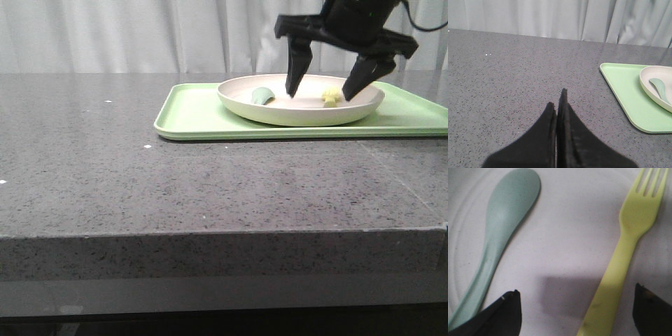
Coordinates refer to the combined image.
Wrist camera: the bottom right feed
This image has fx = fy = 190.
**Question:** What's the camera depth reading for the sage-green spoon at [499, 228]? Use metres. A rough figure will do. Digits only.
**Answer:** 0.15

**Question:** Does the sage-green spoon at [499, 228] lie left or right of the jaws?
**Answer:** left

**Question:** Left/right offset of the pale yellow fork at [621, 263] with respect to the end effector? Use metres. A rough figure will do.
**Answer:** right by 0.03

